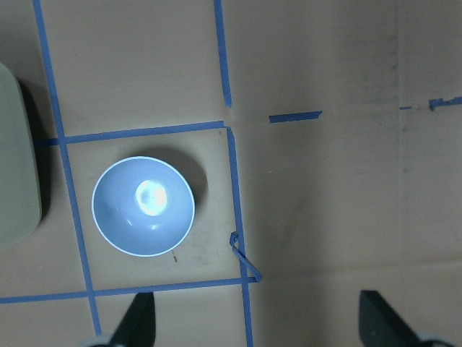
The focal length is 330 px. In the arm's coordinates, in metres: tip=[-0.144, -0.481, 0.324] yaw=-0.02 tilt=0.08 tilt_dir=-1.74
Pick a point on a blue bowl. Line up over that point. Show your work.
Blue bowl: pixel (141, 199)
Going straight down, the gripper lands at: (244, 173)
Offset right in the image ~ -0.151 m
Offset up in the image ~ -0.038 m
Image right, in the arm's axes = (cos(yaw), sin(yaw)) = (cos(-0.02), sin(-0.02)) = (1.000, -0.020)
Image up, in the arm's axes = (-sin(yaw), cos(yaw)) = (0.020, 1.000)
Move = offset right * image right + offset up * image up = -0.151 * (1.000, -0.020) + (-0.038) * (0.020, 1.000) = (-0.152, -0.035) m
Goal = tip + move = (-0.144, -0.481) + (-0.152, -0.035) = (-0.296, -0.516) m
Distance to move = sqrt((-0.152)**2 + (-0.035)**2) = 0.156 m
Lined up before the move (within 0.02 m)? 0.156 >= 0.02, so no
